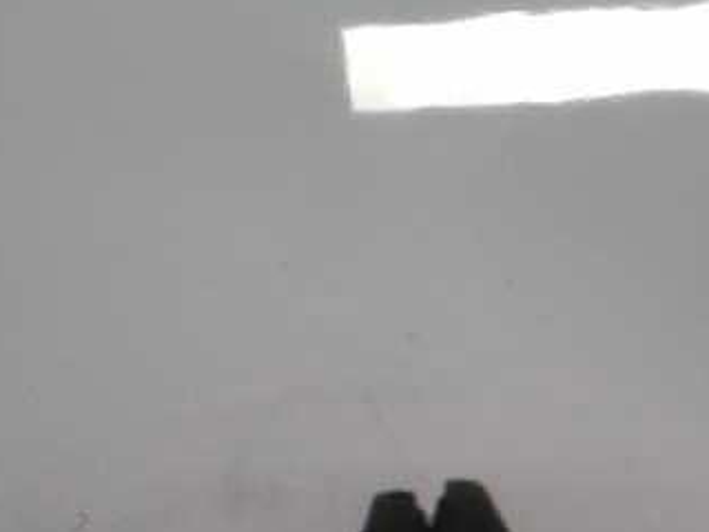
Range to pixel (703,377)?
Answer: 0.248 meters
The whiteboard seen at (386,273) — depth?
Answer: 0.271 meters
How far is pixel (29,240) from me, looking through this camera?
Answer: 0.293 meters
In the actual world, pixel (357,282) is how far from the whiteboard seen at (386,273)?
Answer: 0.008 meters
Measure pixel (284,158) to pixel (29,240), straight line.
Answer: 0.070 meters
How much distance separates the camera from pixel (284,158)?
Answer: 0.285 meters
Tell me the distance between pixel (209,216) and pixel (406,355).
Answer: 0.064 meters
